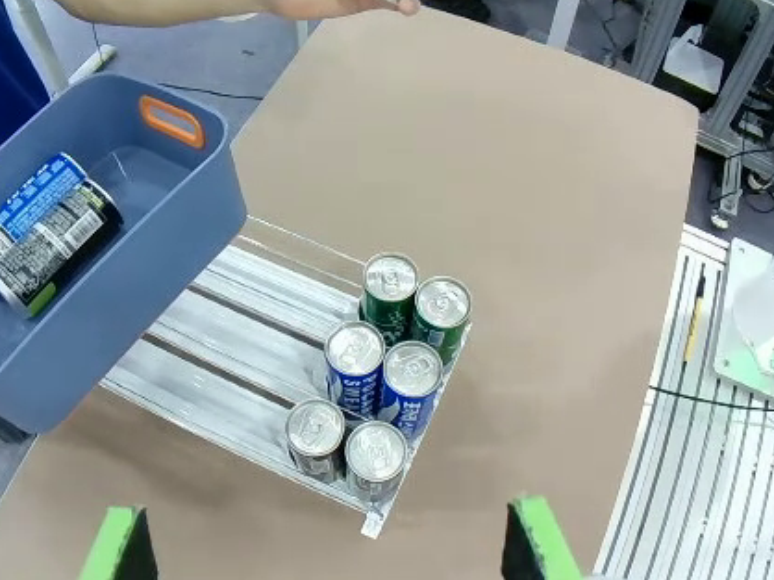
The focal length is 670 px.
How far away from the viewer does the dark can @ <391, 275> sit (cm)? roughly 60 cm
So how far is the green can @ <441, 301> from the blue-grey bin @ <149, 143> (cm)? roughly 30 cm
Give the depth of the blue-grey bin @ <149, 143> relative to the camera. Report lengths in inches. roughly 23 in
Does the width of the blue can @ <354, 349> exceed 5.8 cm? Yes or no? no
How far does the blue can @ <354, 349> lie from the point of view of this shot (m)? roughly 0.57 m
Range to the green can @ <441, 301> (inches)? roughly 23 in
